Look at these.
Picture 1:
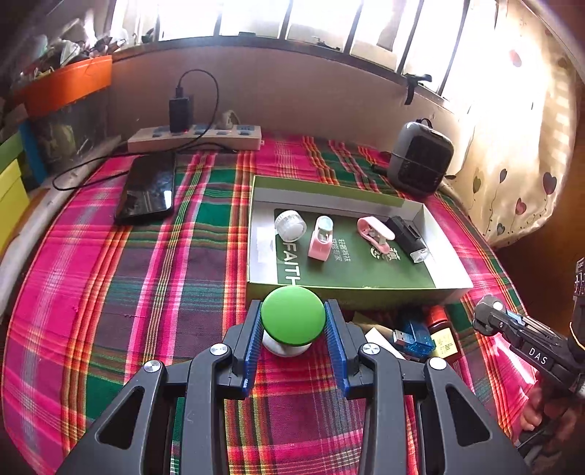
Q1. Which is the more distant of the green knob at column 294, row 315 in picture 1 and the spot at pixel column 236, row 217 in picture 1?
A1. The spot at pixel column 236, row 217 in picture 1.

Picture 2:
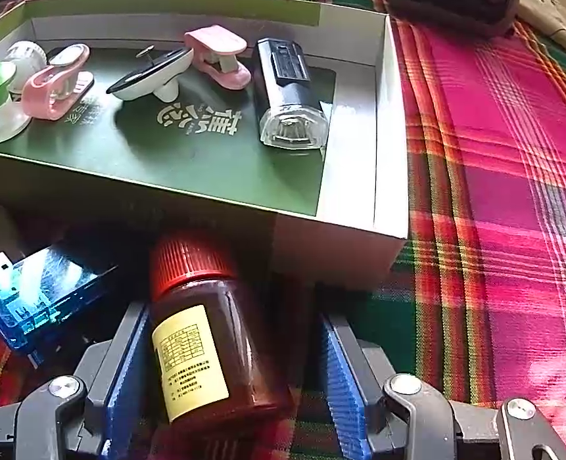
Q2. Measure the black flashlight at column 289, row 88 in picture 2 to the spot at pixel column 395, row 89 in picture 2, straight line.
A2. About 45mm.

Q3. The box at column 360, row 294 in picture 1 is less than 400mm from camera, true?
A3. Yes.

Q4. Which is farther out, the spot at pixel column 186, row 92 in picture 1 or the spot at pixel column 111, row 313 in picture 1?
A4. The spot at pixel column 186, row 92 in picture 1.

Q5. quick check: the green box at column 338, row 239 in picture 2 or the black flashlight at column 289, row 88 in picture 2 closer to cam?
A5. The green box.

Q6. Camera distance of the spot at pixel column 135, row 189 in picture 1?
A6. About 227mm.

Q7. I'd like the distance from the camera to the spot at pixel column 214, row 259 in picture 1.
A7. About 196mm.

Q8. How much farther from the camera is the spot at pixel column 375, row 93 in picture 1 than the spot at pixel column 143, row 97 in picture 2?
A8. 214mm.

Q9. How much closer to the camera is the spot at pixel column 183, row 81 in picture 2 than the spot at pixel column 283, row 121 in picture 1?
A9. 244mm.

